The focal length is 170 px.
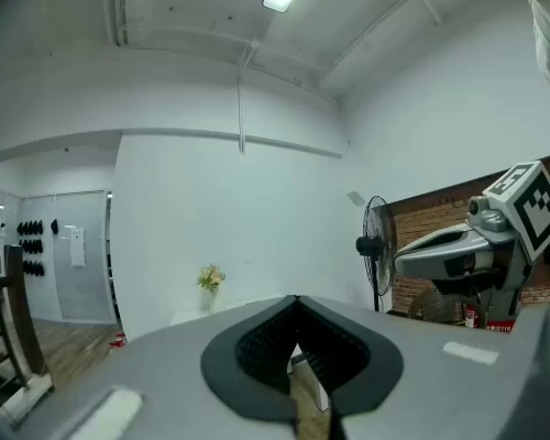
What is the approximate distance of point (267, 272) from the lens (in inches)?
52.03

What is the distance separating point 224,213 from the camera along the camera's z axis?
126.6 centimetres

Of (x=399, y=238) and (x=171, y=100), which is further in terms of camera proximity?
(x=399, y=238)

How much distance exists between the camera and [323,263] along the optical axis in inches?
61.13

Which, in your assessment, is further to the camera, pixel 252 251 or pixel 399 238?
pixel 399 238

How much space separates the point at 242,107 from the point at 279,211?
106.5cm

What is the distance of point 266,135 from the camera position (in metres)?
1.454

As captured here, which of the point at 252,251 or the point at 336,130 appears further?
the point at 336,130

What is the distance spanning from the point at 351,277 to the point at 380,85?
2.332 meters

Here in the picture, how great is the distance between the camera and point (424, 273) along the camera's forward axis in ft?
0.424

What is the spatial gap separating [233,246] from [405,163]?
1.794 metres

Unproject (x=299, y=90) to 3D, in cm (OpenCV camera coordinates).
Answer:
(27.6, -162.6, 175.3)

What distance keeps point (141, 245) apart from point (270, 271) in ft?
3.189

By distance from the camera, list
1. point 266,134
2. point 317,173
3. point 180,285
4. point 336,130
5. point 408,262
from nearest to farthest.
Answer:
1. point 408,262
2. point 180,285
3. point 266,134
4. point 317,173
5. point 336,130

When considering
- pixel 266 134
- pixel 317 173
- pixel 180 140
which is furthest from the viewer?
pixel 317 173

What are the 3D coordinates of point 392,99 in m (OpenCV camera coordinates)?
(1.268, -1.360, 1.331)

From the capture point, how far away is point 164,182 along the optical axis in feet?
3.658

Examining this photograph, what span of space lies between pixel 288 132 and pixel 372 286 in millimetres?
2058

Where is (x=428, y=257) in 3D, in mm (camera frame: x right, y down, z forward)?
(152, 39, 124)

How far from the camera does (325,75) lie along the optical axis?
67.63 inches

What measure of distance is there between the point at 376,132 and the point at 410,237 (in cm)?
125.0

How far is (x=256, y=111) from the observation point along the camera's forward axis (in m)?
1.459

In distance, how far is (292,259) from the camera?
1.426m
